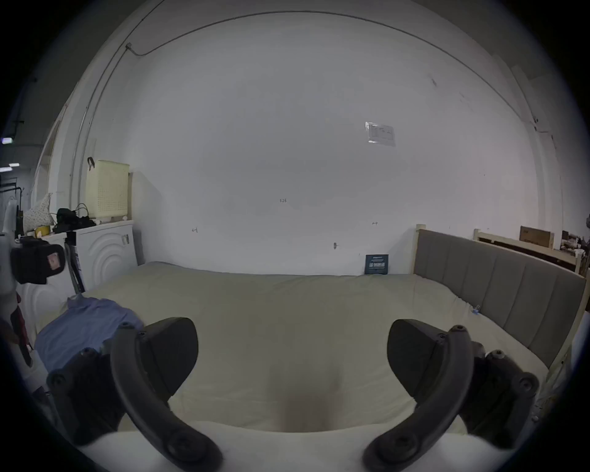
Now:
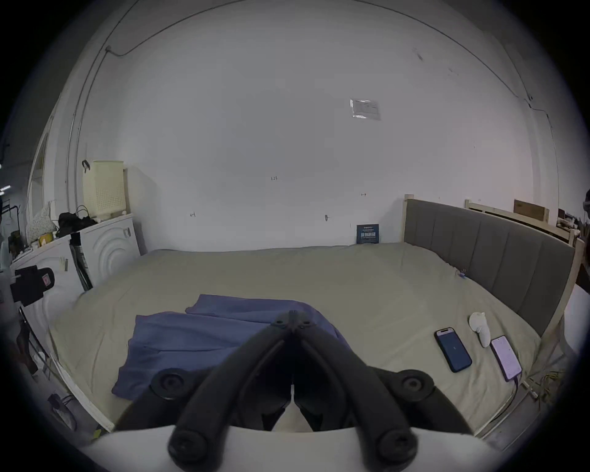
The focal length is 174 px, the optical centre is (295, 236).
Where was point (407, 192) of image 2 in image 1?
[418, 222]
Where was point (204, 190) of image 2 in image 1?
[209, 206]
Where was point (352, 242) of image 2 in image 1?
[360, 272]
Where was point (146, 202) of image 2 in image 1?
[148, 211]
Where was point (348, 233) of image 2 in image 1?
[357, 263]
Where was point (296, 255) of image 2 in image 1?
[301, 284]
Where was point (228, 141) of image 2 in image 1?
[238, 157]
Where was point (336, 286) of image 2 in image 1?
[345, 324]
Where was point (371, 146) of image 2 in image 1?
[385, 172]
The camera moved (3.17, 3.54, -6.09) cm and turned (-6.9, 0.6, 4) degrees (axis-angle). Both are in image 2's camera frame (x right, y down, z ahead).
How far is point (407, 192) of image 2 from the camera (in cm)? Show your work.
Same point in image 1: (418, 222)
Lens distortion: too large to triangulate
Depth by eye ≈ 112.4 cm
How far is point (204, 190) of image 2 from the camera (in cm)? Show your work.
Same point in image 1: (209, 206)
Lens distortion: too large to triangulate
Depth by eye ≈ 111.0 cm
